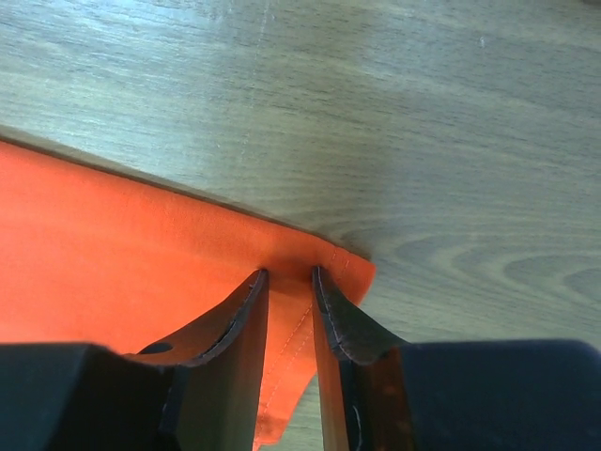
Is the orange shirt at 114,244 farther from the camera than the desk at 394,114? yep
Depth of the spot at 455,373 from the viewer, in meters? 0.032 meters
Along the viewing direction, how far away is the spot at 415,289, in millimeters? 155 millimeters
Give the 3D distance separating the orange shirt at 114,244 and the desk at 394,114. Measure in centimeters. 11.7 centimeters
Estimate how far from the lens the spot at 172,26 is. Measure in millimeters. 111 millimeters
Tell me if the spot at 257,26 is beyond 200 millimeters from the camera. nope
